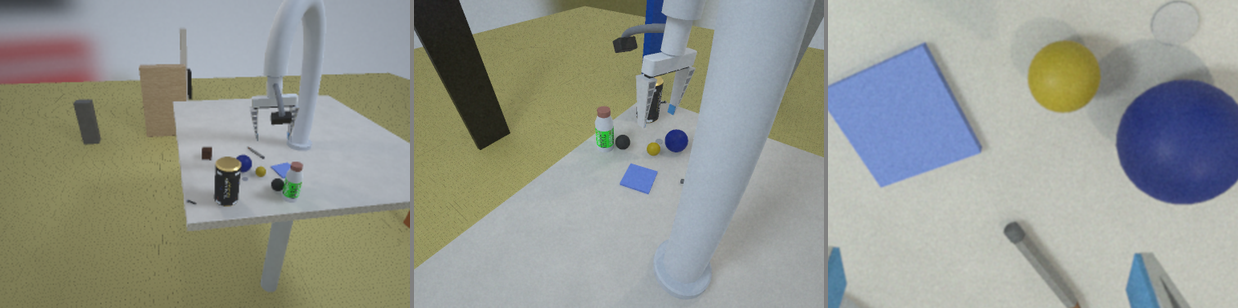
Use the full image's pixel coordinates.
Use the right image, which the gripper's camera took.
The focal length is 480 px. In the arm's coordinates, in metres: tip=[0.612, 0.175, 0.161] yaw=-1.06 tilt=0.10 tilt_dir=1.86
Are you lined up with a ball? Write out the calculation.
Ball: pixel (1063, 76)
Where the gripper would land: (1012, 92)
Gap right in the image ≈ 0.023 m
Gap up in the image ≈ 0.024 m
Image right, in the arm's axes = (cos(yaw), sin(yaw)) = (cos(-1.06), sin(-1.06)) = (0.489, -0.872)
Image up, in the arm's axes = (-sin(yaw), cos(yaw)) = (0.872, 0.489)
Move = gap right × image right + gap up × image up = 0.023 × (0.489, -0.872) + 0.024 × (0.872, 0.489) = (0.032, -0.008) m
Goal = tip + move = (0.612, 0.175) + (0.032, -0.008) = (0.644, 0.167) m
Distance to move = √(0.032² + (-0.008)²) = 0.033 m
Lined up (within 0.02 m)? 0.033 ≥ 0.02, so no
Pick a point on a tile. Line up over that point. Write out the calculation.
Tile: pixel (901, 117)
Where the gripper would land: (1012, 92)
Gap right in the image ≈ -0.058 m
Gap up in the image ≈ -0.015 m
Image right, in the arm's axes = (cos(yaw), sin(yaw)) = (cos(-1.06), sin(-1.06)) = (0.489, -0.872)
Image up, in the arm's axes = (-sin(yaw), cos(yaw)) = (0.872, 0.489)
Move = gap right × image right + gap up × image up = -0.058 × (0.489, -0.872) + (-0.015) × (0.872, 0.489) = (-0.041, 0.043) m
Goal = tip + move = (0.612, 0.175) + (-0.041, 0.043) = (0.571, 0.218) m
Distance to move = √((-0.041)² + 0.043²) = 0.059 m
Already lined up (within 0.02 m)? 0.059 ≥ 0.02, so no
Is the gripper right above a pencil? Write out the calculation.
Pencil: pixel (1043, 267)
Where the gripper would land: (1012, 92)
Gap right in the image ≈ 0.024 m
Gap up in the image ≈ -0.112 m
Image right, in the arm's axes = (cos(yaw), sin(yaw)) = (cos(-1.06), sin(-1.06)) = (0.489, -0.872)
Image up, in the arm's axes = (-sin(yaw), cos(yaw)) = (0.872, 0.489)
Move = gap right × image right + gap up × image up = 0.024 × (0.489, -0.872) + (-0.112) × (0.872, 0.489) = (-0.086, -0.076) m
Goal = tip + move = (0.612, 0.175) + (-0.086, -0.076) = (0.526, 0.099) m
Distance to move = √((-0.086)² + (-0.076)²) = 0.115 m
Lined up (within 0.02 m)? 0.115 ≥ 0.02, so no
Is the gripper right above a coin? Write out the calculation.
Coin: pixel (1174, 23)
Where the gripper would land: (1012, 92)
Gap right in the image ≈ 0.073 m
Gap up in the image ≈ 0.040 m
Image right, in the arm's axes = (cos(yaw), sin(yaw)) = (cos(-1.06), sin(-1.06)) = (0.489, -0.872)
Image up, in the arm's axes = (-sin(yaw), cos(yaw)) = (0.872, 0.489)
Move = gap right × image right + gap up × image up = 0.073 × (0.489, -0.872) + 0.040 × (0.872, 0.489) = (0.071, -0.044) m
Goal = tip + move = (0.612, 0.175) + (0.071, -0.044) = (0.683, 0.131) m
Distance to move = √(0.071² + (-0.044)²) = 0.084 m
Lined up (within 0.02 m)? 0.084 ≥ 0.02, so no
